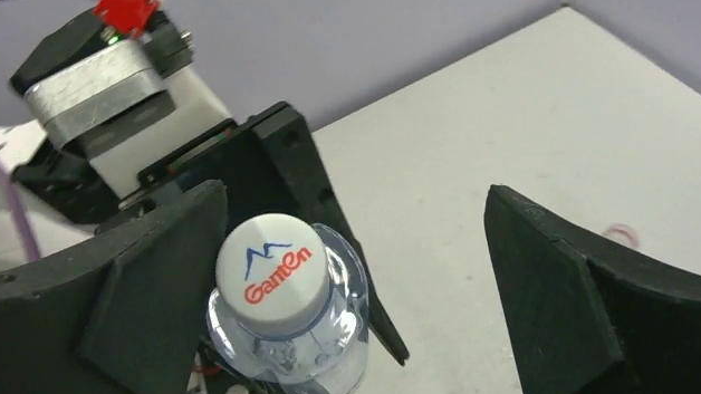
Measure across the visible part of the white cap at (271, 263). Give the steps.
True size ≈ 3.4 cm
Edge pixels: (265, 214), (280, 335)
Size in pixels = sqrt((280 - 265)^2 + (335 - 214)^2) = 122 px
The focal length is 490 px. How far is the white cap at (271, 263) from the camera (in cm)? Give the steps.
Distance = focal length * true size / size in pixels = 490 * 3.4 / 122 = 13.7 cm
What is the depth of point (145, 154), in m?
0.210
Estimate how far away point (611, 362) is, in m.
0.074
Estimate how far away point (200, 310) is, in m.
0.124
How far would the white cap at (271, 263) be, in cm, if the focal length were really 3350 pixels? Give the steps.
Distance = focal length * true size / size in pixels = 3350 * 3.4 / 122 = 93.4 cm
